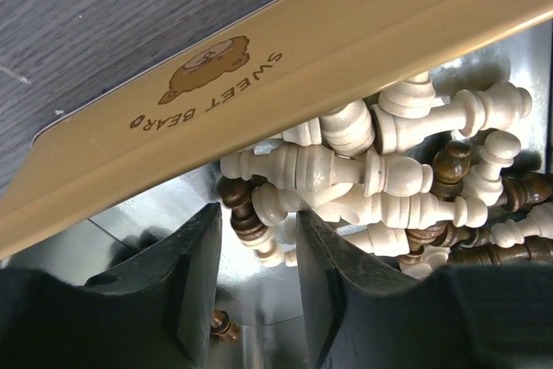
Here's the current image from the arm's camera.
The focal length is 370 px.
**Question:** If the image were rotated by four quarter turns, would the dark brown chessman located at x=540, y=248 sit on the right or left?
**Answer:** right

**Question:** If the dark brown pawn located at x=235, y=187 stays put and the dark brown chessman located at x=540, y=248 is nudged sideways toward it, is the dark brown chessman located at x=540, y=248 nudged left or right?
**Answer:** left

